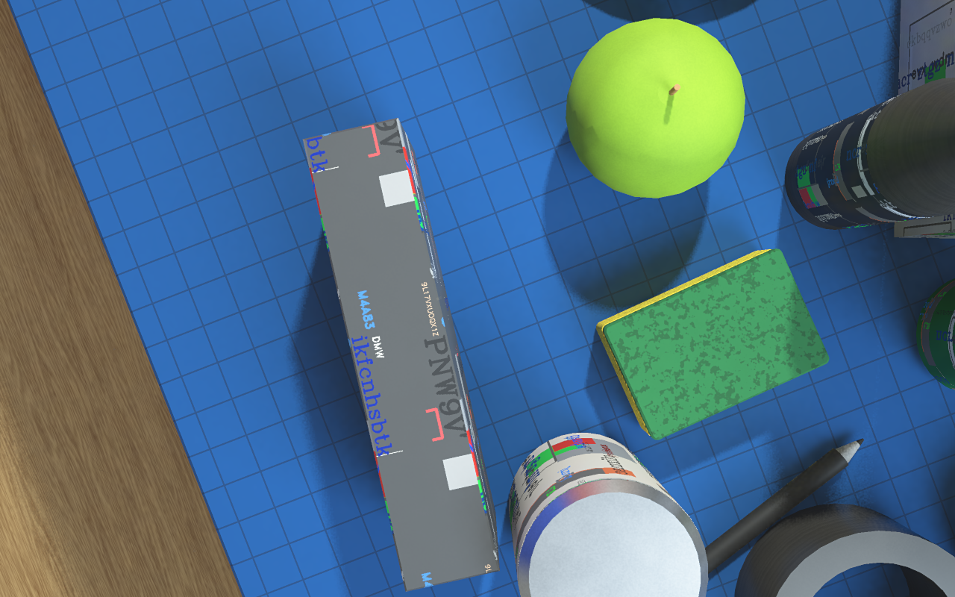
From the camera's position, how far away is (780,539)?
42.3 cm

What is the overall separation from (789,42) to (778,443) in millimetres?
204

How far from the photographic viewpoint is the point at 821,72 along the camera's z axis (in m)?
0.435

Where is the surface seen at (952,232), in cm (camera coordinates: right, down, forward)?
(21.5, -3.0, 38.9)

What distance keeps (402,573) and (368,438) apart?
10.1cm

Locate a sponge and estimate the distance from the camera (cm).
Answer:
(712, 342), 40.8 cm

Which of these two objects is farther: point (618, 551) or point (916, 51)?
point (916, 51)

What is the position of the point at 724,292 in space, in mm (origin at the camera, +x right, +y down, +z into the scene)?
(117, -3, 407)

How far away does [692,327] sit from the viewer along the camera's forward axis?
407mm

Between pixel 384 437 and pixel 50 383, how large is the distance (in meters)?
1.038

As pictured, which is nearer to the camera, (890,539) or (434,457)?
(434,457)

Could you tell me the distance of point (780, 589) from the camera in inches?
15.46

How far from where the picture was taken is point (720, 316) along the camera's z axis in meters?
0.407

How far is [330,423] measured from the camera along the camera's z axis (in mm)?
440

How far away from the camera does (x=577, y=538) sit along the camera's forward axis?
33.0 cm

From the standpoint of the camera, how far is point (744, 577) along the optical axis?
43.2 centimetres

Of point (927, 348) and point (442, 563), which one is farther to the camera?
point (927, 348)

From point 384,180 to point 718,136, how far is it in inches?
5.71

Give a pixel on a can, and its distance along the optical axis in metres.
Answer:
(600, 525), 0.330 metres
